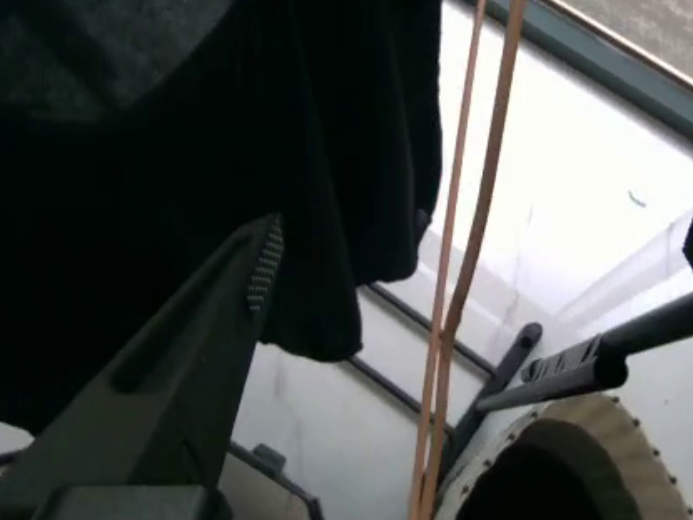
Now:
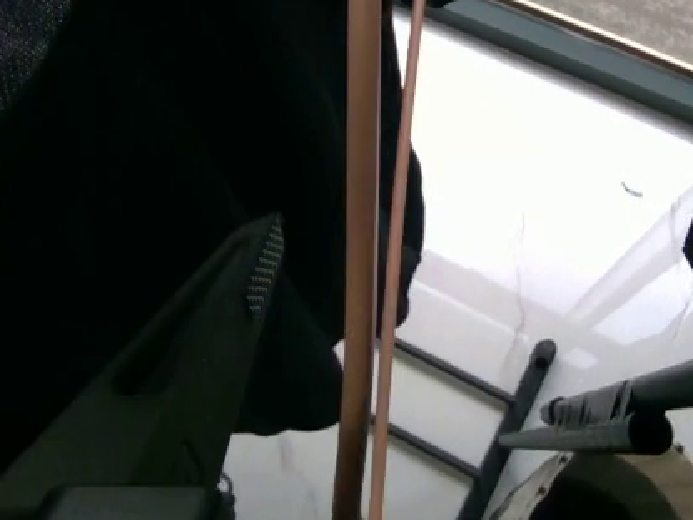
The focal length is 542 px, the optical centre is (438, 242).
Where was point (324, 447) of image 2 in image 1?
[316, 388]
